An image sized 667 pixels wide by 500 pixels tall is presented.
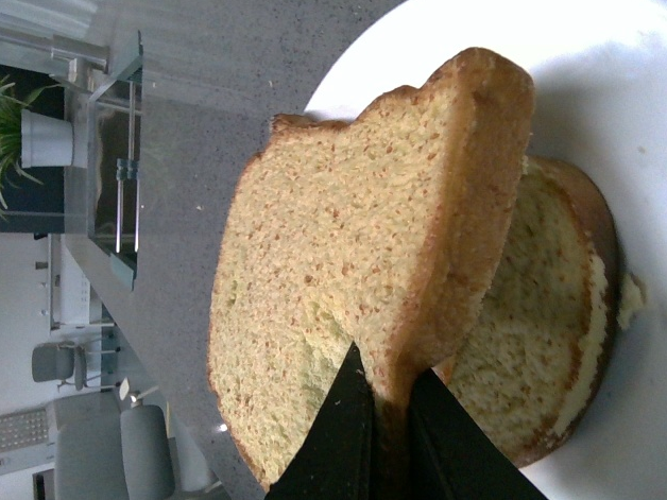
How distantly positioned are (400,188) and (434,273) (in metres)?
0.02

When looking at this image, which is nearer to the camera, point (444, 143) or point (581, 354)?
point (444, 143)

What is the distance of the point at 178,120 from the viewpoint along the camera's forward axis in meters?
0.49

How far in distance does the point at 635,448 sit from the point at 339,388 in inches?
3.38

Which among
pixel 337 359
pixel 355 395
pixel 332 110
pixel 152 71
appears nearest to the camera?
pixel 355 395

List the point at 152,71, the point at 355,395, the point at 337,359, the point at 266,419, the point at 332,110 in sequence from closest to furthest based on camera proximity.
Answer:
1. the point at 355,395
2. the point at 337,359
3. the point at 266,419
4. the point at 332,110
5. the point at 152,71

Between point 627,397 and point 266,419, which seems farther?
point 266,419

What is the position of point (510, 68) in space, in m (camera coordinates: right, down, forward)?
(0.033, -0.034, 0.078)

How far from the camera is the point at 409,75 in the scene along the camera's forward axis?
0.17 metres

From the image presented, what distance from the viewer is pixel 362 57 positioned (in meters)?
0.19

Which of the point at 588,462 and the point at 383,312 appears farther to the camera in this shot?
the point at 588,462

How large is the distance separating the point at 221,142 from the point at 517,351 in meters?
0.33

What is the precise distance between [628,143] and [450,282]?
0.07 m

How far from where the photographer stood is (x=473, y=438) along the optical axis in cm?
6.8

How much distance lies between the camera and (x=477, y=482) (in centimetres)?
6.0

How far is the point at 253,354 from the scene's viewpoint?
0.15m

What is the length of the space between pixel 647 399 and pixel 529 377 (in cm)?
2.8

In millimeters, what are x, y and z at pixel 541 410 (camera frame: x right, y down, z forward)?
(57, 44, 114)

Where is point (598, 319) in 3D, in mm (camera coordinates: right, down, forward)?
(69, 18, 108)

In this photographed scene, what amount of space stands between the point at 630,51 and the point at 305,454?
0.12 m

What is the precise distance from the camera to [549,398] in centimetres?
11.3

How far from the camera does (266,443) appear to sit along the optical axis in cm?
13.2

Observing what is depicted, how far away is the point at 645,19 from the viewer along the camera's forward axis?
101 mm
